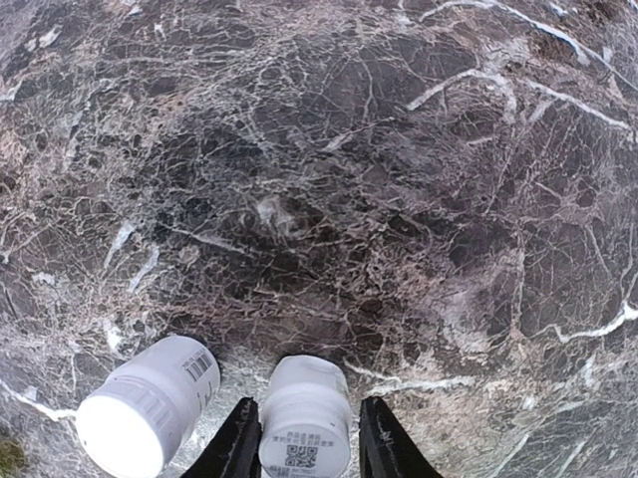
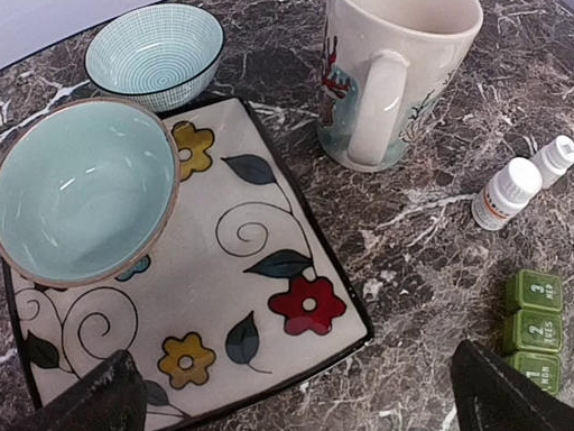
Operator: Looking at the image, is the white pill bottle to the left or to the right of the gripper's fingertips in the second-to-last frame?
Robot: Left.
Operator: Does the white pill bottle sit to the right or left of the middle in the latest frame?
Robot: Right.
